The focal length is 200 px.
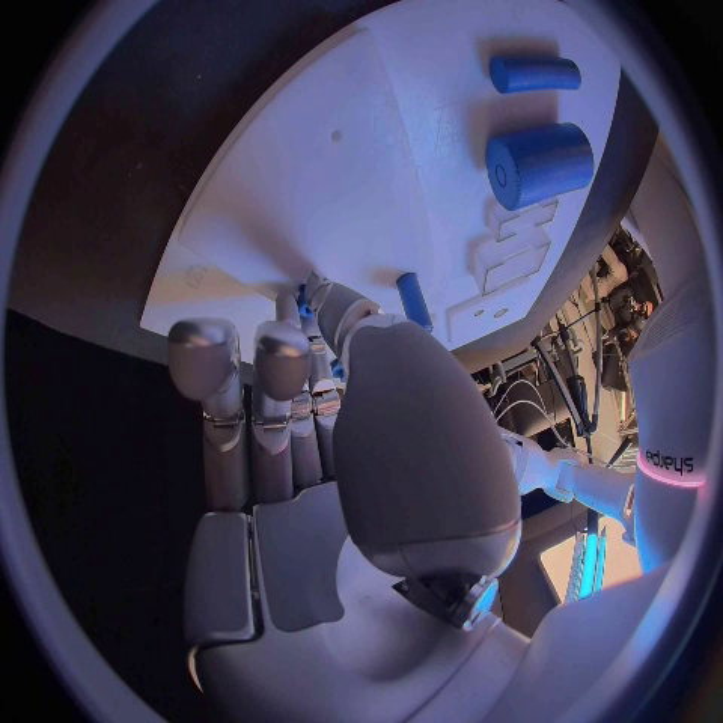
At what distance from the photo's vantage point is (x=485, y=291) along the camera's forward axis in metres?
0.16

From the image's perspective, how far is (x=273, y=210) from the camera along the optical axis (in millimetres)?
85

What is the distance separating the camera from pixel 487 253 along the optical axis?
0.443 feet

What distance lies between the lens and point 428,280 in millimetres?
164

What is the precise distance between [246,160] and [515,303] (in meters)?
0.34

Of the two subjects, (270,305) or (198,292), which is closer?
(198,292)

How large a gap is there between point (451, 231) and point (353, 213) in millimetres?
75

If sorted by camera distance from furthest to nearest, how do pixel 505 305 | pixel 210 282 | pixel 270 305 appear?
1. pixel 505 305
2. pixel 270 305
3. pixel 210 282

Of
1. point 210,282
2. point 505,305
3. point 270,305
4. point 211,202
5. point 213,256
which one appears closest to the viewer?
point 211,202

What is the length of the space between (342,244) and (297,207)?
1.39 inches

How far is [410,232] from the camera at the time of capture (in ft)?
0.39

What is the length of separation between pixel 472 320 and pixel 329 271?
0.21 m

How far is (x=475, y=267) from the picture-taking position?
0.16 m

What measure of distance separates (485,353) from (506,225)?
436 mm

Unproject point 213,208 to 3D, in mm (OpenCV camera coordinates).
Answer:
(-68, -58, 72)

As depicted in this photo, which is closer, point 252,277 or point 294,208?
point 294,208

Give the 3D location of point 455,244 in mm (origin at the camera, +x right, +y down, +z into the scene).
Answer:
(77, -72, 137)

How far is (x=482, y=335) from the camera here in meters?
0.33

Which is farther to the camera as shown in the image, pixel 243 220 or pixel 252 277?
pixel 252 277

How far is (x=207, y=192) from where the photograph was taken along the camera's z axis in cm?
6.4

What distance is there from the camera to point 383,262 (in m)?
0.14

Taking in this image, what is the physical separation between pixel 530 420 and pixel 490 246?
163.9 cm

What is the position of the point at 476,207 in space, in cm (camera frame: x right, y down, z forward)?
(8.2, -8.4, 10.8)
